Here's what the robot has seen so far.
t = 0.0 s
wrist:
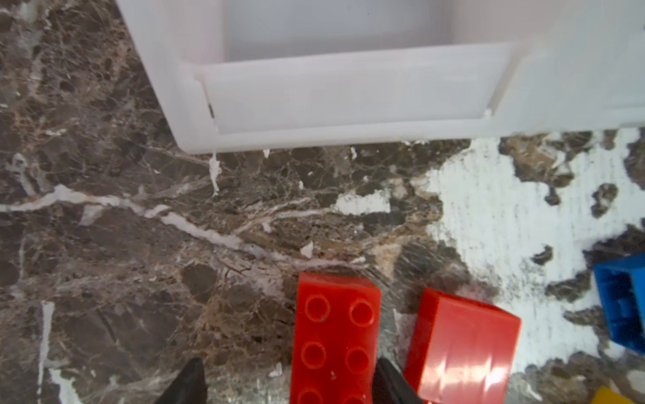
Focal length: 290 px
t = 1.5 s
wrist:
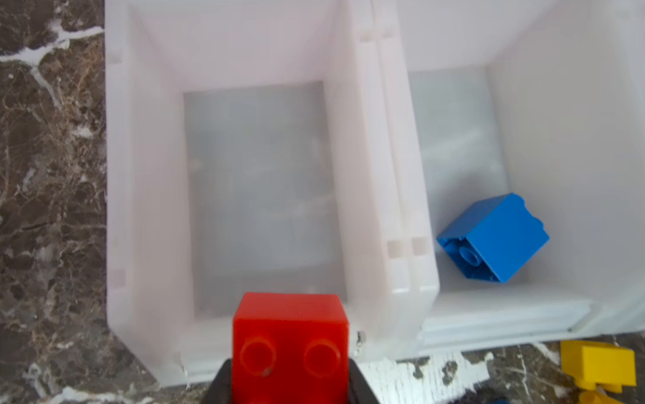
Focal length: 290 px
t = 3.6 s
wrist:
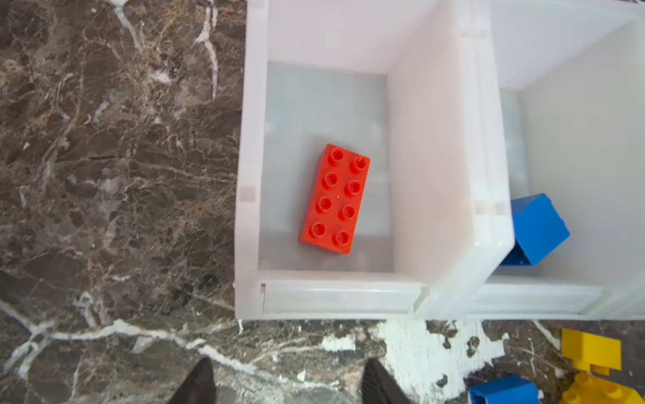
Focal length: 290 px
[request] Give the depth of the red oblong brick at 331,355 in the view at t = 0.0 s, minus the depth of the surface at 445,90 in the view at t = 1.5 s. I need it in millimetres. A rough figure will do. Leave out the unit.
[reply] -111
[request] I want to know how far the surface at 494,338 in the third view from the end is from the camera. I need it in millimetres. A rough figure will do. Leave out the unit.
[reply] 118
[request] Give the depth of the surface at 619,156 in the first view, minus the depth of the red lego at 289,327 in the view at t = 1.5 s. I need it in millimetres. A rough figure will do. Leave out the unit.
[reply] 65
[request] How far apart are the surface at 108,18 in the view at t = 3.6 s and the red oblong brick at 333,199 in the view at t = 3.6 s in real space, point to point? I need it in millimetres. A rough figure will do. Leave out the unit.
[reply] 204
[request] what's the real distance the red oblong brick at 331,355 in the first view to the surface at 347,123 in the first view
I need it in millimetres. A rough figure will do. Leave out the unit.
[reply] 79
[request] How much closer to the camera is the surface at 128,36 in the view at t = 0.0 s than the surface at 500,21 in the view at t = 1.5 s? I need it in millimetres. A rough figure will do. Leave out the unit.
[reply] 54
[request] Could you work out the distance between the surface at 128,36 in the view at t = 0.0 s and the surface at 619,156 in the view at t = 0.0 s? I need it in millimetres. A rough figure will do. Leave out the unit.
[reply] 223
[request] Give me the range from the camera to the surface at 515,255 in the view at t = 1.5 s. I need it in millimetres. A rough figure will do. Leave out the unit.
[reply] 177
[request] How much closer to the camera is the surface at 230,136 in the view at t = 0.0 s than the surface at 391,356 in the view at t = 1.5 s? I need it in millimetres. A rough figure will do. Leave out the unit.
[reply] 61
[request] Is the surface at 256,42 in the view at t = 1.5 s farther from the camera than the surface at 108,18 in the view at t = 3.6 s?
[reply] no
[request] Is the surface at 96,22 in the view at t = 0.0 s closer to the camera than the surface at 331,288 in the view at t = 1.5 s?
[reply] yes
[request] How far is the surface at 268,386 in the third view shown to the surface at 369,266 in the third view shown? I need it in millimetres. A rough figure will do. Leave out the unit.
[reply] 101
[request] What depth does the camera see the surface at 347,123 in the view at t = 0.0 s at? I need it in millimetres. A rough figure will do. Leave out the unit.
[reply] 98
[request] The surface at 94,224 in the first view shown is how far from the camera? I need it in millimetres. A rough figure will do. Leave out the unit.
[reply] 125
